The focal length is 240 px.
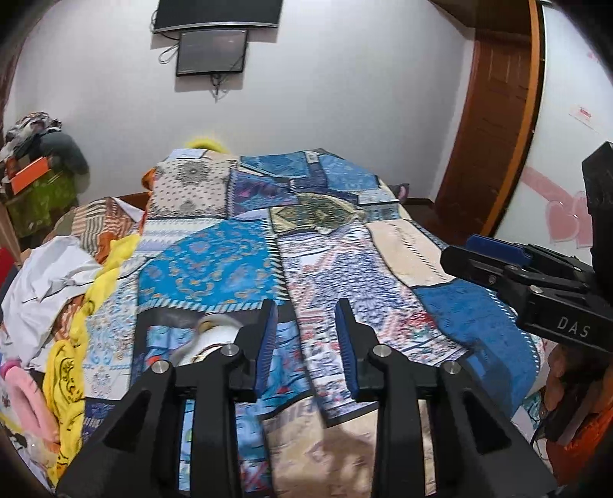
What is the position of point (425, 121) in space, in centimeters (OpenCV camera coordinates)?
(101.1, -107.8, 162.3)

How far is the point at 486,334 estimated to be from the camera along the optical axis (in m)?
0.227

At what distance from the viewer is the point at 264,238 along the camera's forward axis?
42.3 cm

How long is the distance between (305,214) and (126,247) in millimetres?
446

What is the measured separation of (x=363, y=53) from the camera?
3.817ft

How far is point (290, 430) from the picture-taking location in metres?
0.156

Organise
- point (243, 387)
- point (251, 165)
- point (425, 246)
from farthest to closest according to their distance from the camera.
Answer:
1. point (251, 165)
2. point (425, 246)
3. point (243, 387)

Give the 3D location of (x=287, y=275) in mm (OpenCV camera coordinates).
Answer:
(-30, 42, 352)

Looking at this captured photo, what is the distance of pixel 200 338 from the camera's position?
0.230m

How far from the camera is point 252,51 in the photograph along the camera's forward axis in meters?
0.995

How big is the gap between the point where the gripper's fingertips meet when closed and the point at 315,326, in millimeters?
129

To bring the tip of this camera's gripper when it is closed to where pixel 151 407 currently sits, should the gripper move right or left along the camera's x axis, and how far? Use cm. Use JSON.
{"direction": "left", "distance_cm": 4.6}

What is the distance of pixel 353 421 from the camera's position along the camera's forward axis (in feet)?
0.497

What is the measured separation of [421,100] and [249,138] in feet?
4.597

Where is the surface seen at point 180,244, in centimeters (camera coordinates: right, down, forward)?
(-20.9, -0.4, 35.0)

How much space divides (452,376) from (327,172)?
815mm

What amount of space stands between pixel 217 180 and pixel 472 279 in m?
0.642

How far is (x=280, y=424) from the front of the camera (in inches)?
6.61

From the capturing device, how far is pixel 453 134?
1727mm

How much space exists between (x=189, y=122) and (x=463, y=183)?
7.180 feet

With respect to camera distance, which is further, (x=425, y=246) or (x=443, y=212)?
(x=443, y=212)

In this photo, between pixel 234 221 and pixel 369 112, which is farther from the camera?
pixel 369 112

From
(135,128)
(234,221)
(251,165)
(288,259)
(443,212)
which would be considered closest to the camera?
(288,259)

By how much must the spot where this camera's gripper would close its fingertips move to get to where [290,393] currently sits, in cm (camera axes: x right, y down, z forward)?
(-1.5, 10.1, 5.7)

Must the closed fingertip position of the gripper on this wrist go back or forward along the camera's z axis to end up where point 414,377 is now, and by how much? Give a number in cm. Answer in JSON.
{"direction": "back", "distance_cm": 6.4}

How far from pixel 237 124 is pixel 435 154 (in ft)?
5.754

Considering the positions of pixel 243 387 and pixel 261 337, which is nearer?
pixel 243 387
